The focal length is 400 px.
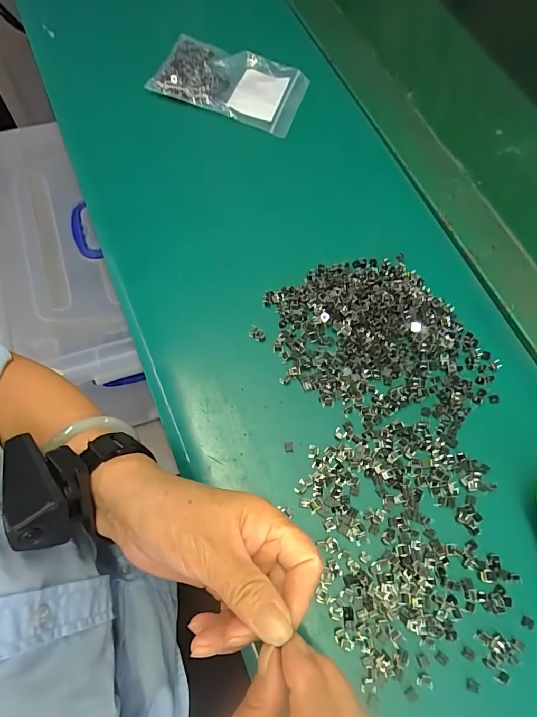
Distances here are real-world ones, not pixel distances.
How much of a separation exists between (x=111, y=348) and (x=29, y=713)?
596mm

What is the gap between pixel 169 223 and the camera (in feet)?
2.278

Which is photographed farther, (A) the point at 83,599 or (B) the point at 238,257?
(B) the point at 238,257

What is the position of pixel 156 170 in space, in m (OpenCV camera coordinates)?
(-0.157, -0.252, 0.623)

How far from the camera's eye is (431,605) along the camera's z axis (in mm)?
239

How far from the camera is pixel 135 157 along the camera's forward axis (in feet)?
2.050

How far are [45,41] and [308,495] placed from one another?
62.4 cm

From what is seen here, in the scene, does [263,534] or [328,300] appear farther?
[328,300]

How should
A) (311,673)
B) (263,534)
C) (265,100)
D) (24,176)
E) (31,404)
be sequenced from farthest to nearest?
(24,176) > (265,100) > (31,404) > (263,534) > (311,673)

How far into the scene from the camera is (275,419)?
305 millimetres

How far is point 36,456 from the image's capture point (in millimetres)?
234

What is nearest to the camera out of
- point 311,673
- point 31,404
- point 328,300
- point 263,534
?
point 311,673

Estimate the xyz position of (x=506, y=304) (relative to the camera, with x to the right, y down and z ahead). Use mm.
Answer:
(207, -41, 357)

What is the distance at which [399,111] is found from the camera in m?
0.514

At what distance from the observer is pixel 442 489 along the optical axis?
278 millimetres

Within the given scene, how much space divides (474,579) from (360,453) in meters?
0.113

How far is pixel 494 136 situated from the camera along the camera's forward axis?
466mm

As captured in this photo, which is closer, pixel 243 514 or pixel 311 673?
pixel 311 673

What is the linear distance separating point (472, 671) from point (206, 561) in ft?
0.625

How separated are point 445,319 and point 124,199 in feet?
1.860

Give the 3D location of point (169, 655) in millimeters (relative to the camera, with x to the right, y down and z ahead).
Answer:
(-92, 281, 339)

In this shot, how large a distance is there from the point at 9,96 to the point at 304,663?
2.513 m

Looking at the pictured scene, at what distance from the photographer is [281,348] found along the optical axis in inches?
13.02
